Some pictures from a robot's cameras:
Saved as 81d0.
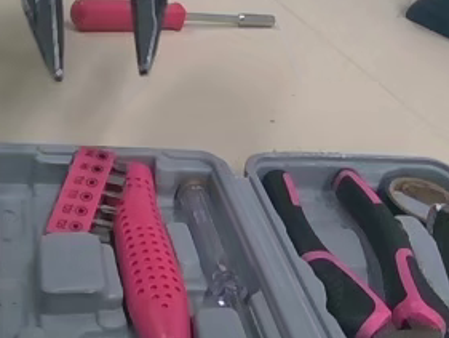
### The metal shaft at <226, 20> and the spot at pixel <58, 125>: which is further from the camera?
The metal shaft at <226, 20>.

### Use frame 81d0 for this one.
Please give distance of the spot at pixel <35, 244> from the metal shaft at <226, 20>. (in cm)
32.2 cm.

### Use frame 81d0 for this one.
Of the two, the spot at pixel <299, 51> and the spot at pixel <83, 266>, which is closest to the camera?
The spot at pixel <83, 266>.

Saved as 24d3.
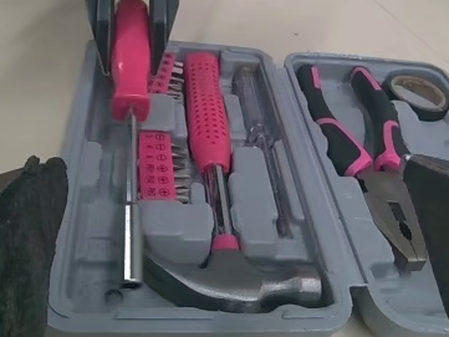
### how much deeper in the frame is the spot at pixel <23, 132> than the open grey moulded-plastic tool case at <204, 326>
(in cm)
7.2 cm.

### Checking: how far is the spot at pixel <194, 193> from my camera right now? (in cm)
23.5 cm.

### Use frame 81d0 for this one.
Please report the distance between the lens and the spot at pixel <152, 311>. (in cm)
21.1 cm.

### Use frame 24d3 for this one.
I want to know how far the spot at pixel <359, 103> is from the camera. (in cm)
31.0 cm.

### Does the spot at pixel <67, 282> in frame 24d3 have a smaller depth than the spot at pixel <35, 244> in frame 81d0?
Yes.

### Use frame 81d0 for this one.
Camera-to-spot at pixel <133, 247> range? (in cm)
23.8 cm.

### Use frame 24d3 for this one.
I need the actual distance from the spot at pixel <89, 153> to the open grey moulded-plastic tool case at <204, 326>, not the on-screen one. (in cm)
10.0 cm.

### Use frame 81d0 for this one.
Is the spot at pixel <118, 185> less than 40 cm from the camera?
Yes.

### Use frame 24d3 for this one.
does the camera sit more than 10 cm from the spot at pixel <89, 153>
Yes.

